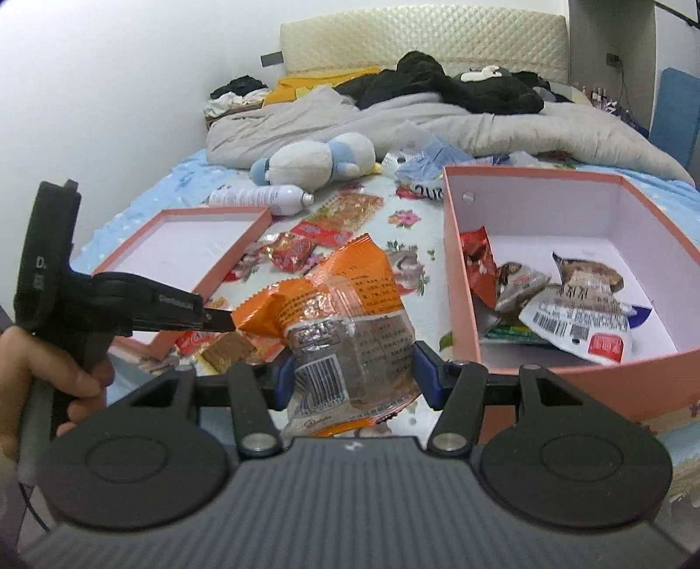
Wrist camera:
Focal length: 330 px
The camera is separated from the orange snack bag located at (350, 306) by 13 cm.
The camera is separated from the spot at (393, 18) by 149 cm.
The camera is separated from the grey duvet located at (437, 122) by 71 cm.
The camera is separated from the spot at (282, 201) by 58 cm.
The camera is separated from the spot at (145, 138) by 135 cm.
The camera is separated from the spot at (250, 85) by 186 cm.
